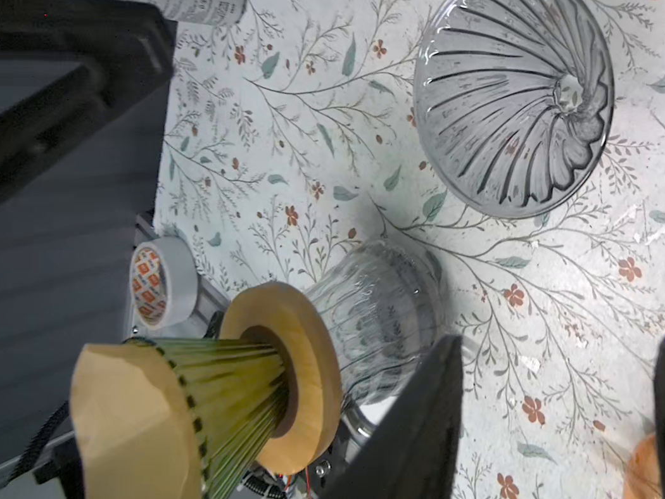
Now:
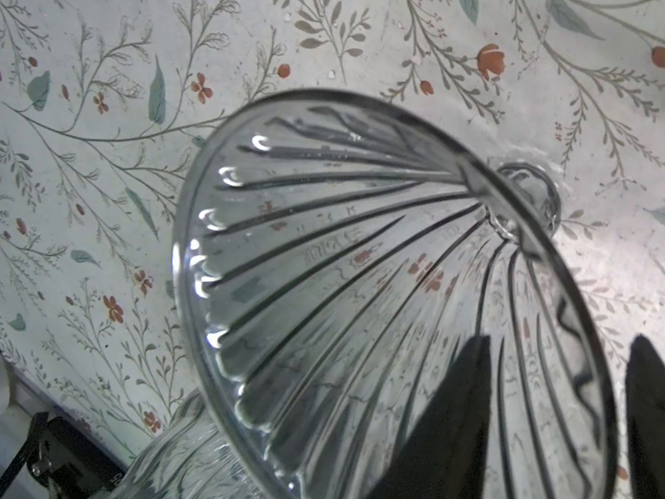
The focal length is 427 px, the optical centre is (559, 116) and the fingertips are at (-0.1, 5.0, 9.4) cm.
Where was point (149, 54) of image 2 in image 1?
[348, 32]
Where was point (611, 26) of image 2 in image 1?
out of view
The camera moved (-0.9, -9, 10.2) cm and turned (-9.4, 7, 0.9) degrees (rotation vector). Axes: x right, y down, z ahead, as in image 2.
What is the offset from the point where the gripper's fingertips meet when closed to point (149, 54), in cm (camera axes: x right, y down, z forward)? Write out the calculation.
In image 1: (348, 32)
Lens distortion: small
With the camera's turn undone = (348, 32) rotated by (9.4, -7, -0.9) degrees = (264, -49)
Disparity in x = 264 - 149 = 115 px
Pixels from centre = 264 - 559 = -295 px
Depth = (focal length × move right - pixels from centre × move ahead) / disparity = (427 × (-0.9) - (-295) × 10.2) / 115 = (-384.3 - (-3009)) / 115 = 2624.7 / 115 = 22.8 cm
Right of the camera ≈ -21.9 cm
Down from the camera ≈ -3.1 cm
From the fingertips = (right, down, depth) - fingertips = (-21.9, -3.1, 22.8) - (-0.1, 5.0, 9.4) = (-21.8, -8.1, 13.4) cm
Between the fingers? no
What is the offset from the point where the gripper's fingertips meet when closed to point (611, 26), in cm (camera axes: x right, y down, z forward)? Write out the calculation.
In image 1: out of view, so can't triangulate
Depth ≈ 14.2 cm
Right of the camera ≈ 1.7 cm
Down from the camera ≈ -2.8 cm
From the fingertips = (right, down, depth) - fingertips = (1.7, -2.8, 14.2) - (-0.1, 5.0, 9.4) = (1.8, -7.8, 4.8) cm
Between the fingers? no
